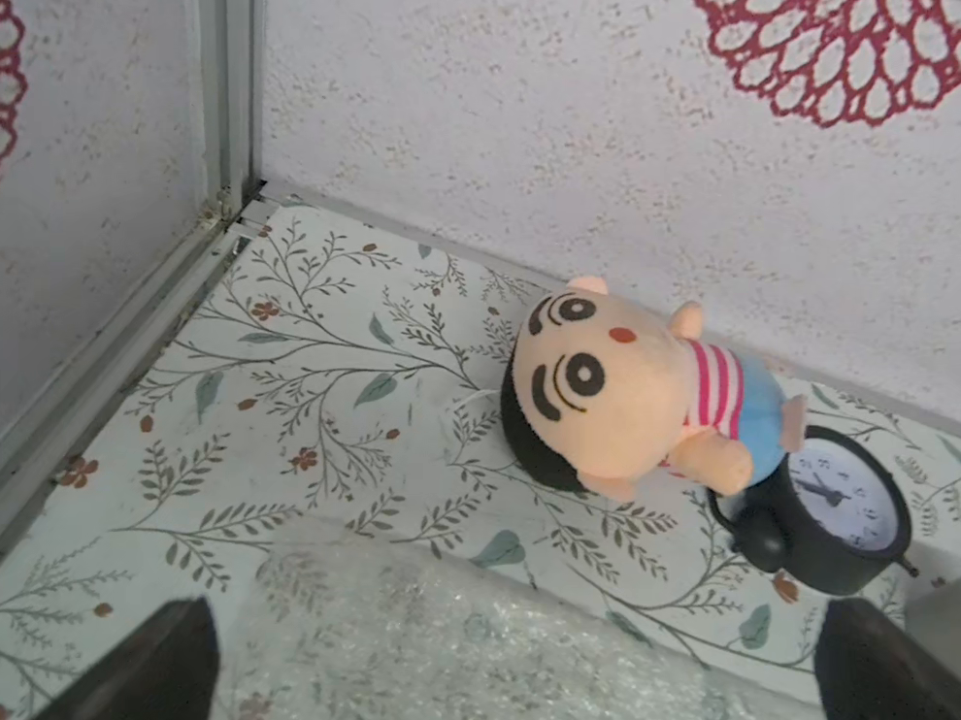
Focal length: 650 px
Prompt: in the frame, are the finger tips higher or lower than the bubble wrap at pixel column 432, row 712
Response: higher

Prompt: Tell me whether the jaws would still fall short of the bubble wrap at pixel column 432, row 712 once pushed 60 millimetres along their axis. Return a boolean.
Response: true

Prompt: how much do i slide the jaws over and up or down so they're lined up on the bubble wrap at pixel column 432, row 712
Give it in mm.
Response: 44 millimetres left, then 204 millimetres down

